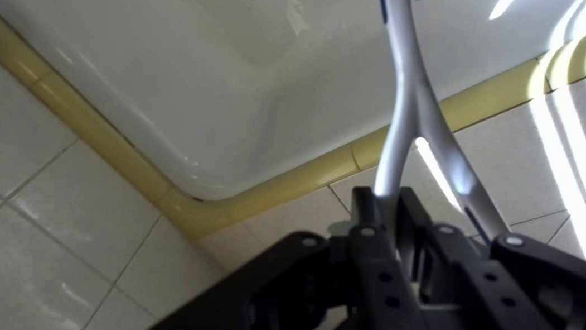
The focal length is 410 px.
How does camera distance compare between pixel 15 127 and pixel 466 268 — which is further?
pixel 15 127

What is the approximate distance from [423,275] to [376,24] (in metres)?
0.362

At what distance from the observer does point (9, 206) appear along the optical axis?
1.049ft

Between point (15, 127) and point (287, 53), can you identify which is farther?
point (287, 53)

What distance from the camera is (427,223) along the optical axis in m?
0.133

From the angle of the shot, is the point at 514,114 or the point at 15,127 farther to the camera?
the point at 15,127

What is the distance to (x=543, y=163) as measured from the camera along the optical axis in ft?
0.991

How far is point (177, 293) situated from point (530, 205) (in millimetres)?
334

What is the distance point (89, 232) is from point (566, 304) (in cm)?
35.9

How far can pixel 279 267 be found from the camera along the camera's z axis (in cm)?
10.7

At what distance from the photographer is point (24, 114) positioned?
355mm

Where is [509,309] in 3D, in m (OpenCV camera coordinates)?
(0.046, 0.030, 0.084)

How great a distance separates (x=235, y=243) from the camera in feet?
1.425

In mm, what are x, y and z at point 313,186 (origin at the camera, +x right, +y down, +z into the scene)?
(19, 19, 365)

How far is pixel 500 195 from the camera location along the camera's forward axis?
326 millimetres

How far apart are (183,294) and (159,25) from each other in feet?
0.996

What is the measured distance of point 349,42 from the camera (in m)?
0.453
